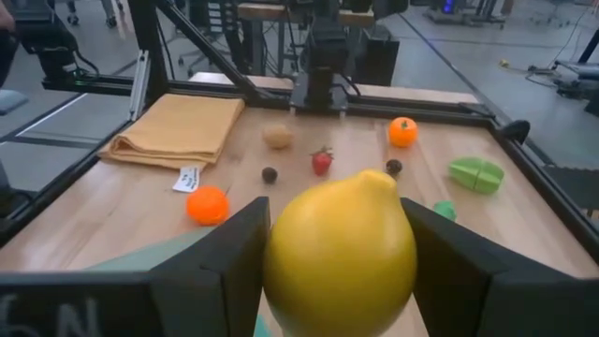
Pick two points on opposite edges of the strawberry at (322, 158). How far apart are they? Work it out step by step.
Physical size ≈ 4.3 cm
Edges: (322, 148), (322, 174)
Size in the image = 174 - 148 = 26 px
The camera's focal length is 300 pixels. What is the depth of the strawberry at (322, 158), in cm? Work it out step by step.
Distance from the camera = focal length · physical size / size in the image = 300 · 4.3 / 26 = 49.6 cm
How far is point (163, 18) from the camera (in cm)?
61.6
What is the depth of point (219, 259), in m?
0.064
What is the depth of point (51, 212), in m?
0.395
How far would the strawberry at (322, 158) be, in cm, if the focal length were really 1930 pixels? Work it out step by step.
Distance from the camera = focal length · physical size / size in the image = 1930 · 4.3 / 26 = 319.2 cm
